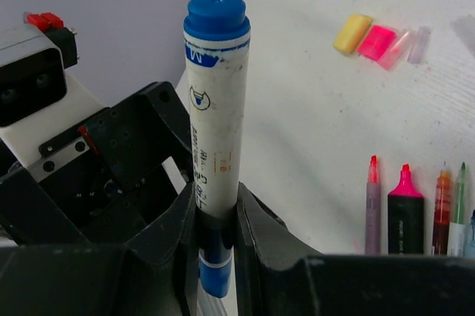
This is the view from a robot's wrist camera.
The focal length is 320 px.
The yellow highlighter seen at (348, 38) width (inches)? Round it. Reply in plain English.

It's about 1 inch across.

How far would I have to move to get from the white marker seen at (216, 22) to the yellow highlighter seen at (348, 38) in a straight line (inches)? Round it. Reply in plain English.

I get 12 inches.

